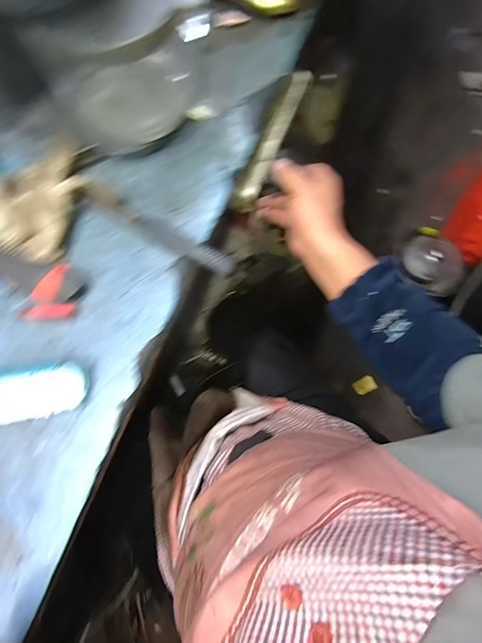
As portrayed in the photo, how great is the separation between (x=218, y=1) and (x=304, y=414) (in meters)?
0.614

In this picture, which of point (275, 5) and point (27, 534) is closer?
point (27, 534)

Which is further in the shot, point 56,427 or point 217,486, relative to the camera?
point 217,486

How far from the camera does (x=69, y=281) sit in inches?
14.09

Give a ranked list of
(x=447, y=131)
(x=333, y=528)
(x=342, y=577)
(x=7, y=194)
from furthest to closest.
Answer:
(x=447, y=131) → (x=7, y=194) → (x=333, y=528) → (x=342, y=577)

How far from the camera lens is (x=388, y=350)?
391 millimetres

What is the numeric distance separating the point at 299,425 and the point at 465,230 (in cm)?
97.4

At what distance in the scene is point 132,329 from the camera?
1.151ft

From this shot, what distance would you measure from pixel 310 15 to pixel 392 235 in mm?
936

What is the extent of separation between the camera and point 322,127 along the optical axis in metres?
1.234

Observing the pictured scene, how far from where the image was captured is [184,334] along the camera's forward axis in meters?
0.983

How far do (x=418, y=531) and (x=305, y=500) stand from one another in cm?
10.2

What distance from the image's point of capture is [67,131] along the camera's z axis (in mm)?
376

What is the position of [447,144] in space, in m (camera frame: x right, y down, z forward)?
(0.876, -0.753, 1.375)

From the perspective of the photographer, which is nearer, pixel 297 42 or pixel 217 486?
pixel 217 486

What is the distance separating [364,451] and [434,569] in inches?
4.86

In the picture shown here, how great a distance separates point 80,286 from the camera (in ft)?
1.182

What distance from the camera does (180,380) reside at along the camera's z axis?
111.7 cm

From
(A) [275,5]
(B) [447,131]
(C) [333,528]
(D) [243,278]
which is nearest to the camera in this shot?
(C) [333,528]

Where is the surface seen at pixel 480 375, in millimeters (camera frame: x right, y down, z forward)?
(232, 53, 313)

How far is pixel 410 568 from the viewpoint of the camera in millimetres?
185

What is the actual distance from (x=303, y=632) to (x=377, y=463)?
129 millimetres

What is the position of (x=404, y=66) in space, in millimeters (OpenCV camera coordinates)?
(695, -1086, 1377)
